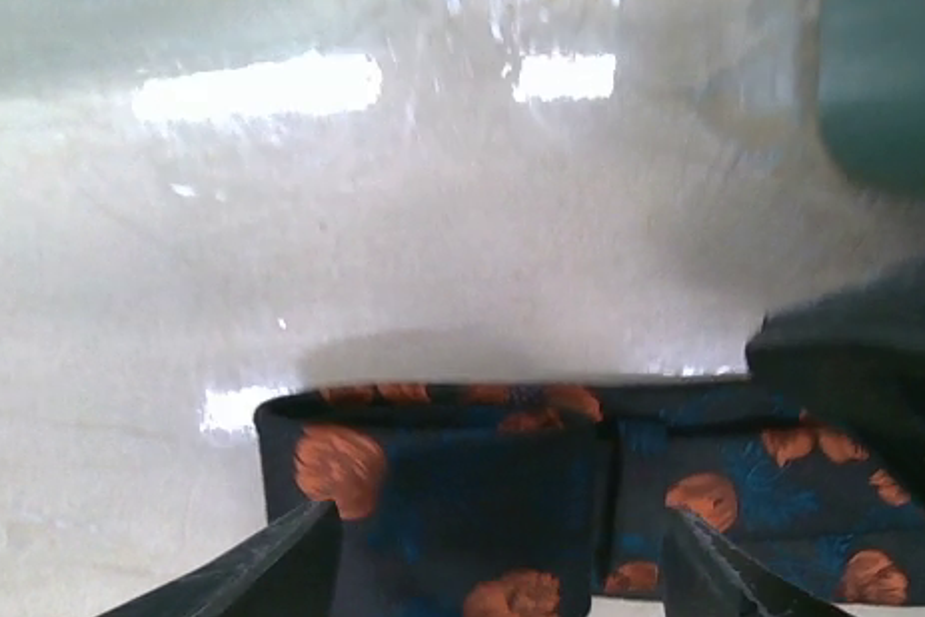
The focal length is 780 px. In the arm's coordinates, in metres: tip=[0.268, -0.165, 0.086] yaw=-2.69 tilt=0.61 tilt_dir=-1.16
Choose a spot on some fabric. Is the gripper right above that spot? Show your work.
Fabric: pixel (498, 504)
Going straight down, the gripper lands at: (498, 476)
Offset right in the image ~ 0.000 m
Offset up in the image ~ -0.007 m
Image right, in the arm's axes = (cos(yaw), sin(yaw)) = (cos(-2.69), sin(-2.69)) = (-0.900, -0.436)
Image up, in the arm's axes = (-sin(yaw), cos(yaw)) = (0.436, -0.900)
Move = offset right * image right + offset up * image up = 0.000 * (-0.900, -0.436) + (-0.007) * (0.436, -0.900) = (-0.003, 0.006) m
New position = tip + move = (0.268, -0.165) + (-0.003, 0.006) = (0.265, -0.159) m
Distance to move = sqrt((-0.003)**2 + 0.006**2) = 0.007 m
Lined up (within 0.02 m)? 0.007 < 0.02, so yes
